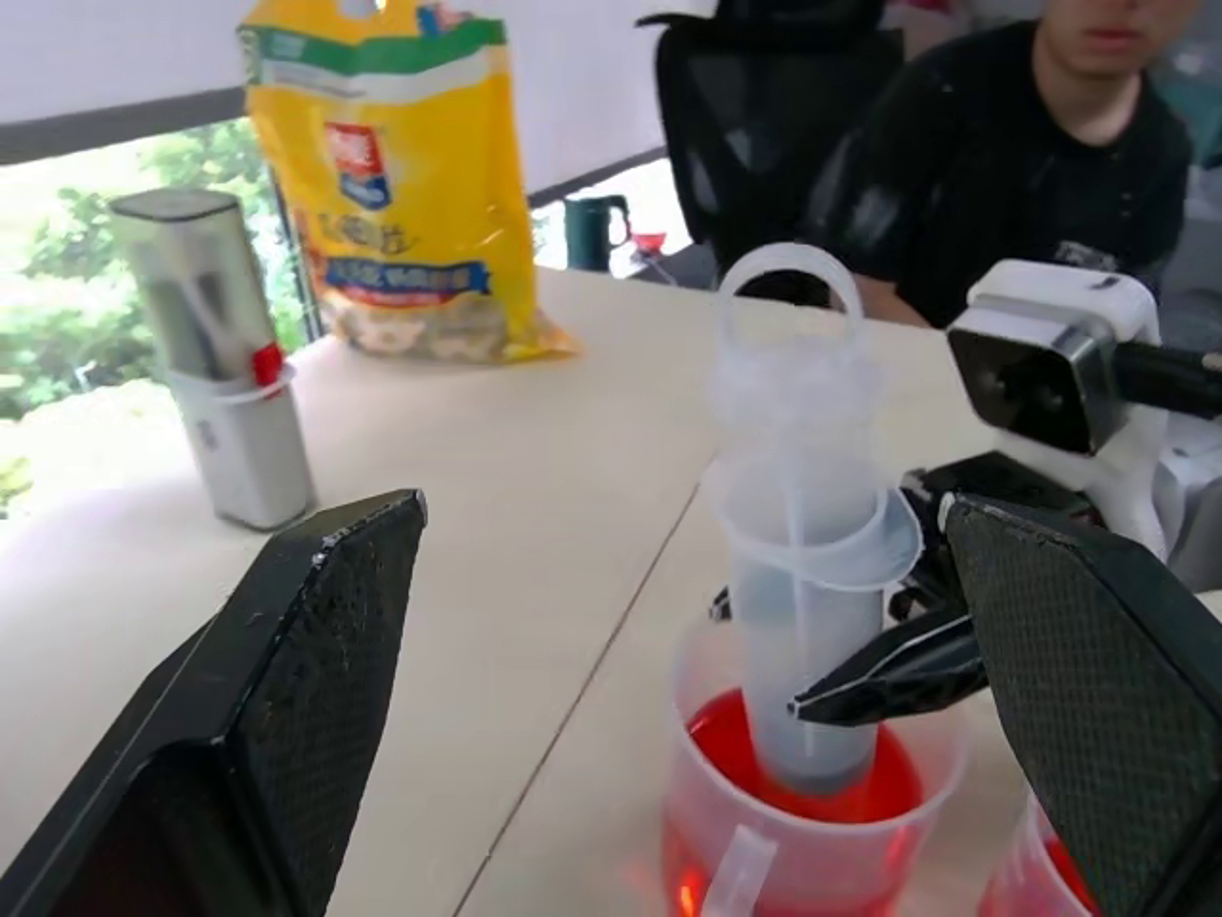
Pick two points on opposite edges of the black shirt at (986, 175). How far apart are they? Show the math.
Physical size ≈ 41.0 cm
Edges: (867, 114), (1162, 266)
Apparent size = √((1162 - 867)² + (266 - 114)²) = 332 px
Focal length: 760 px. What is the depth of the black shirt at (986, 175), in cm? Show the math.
Distance from the camera = focal length · physical size / apparent size = 760 · 41.0 / 332 = 93.9 cm
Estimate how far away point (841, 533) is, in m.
0.168
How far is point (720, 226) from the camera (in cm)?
115.7
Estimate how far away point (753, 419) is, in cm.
15.6
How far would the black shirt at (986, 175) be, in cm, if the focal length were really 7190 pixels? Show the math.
Distance from the camera = focal length · physical size / apparent size = 7190 · 41.0 / 332 = 887.9 cm
